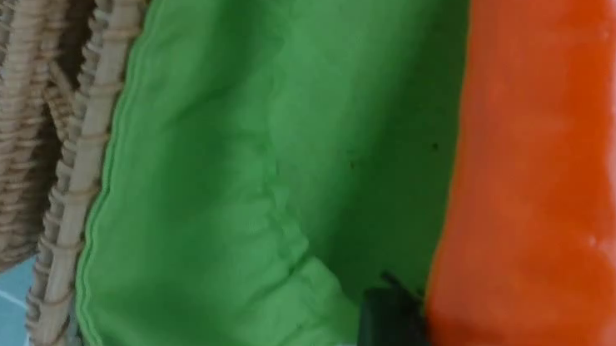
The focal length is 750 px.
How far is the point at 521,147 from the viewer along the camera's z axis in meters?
0.105

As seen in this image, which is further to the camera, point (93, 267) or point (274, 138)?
point (274, 138)

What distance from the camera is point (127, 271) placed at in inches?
7.42

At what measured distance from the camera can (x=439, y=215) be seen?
223 millimetres

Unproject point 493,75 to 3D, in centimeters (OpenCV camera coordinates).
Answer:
(2.6, -1.4, 11.0)

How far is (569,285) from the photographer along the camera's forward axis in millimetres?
100

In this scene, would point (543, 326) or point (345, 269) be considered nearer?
point (543, 326)

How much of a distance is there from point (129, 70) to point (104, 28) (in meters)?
0.010

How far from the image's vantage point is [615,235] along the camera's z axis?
9.9cm

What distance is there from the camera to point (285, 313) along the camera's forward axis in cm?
22.4

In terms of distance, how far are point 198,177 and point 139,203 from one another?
24mm

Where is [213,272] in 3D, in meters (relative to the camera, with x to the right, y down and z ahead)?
(-0.027, 0.028, 0.211)

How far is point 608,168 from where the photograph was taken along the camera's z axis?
10.1cm

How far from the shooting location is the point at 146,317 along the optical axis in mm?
196

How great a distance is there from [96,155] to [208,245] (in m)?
0.054

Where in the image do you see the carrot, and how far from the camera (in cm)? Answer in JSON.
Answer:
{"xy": [568, 99], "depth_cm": 10.3}

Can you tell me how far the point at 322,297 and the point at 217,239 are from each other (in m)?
0.040
